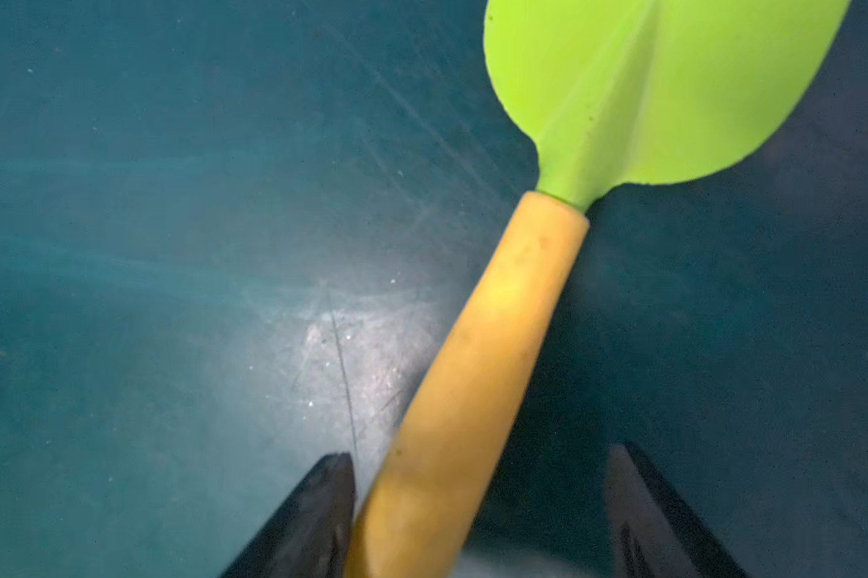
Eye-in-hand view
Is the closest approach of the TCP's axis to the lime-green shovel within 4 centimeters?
Nope
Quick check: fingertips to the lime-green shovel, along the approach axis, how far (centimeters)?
3.8
